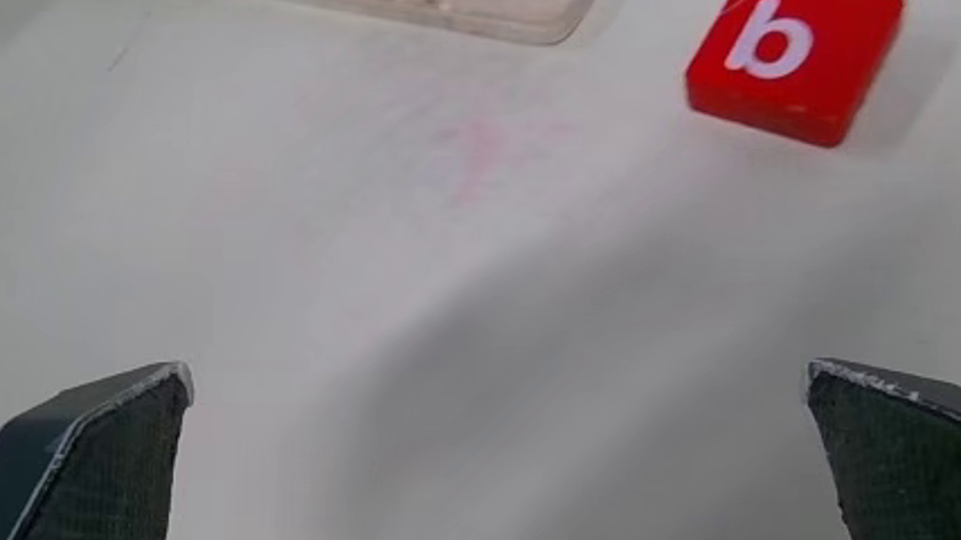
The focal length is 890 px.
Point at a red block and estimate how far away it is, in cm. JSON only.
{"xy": [786, 64], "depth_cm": 15.6}
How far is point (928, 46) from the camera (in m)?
0.158
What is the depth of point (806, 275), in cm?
14.5
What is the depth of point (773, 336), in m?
0.141
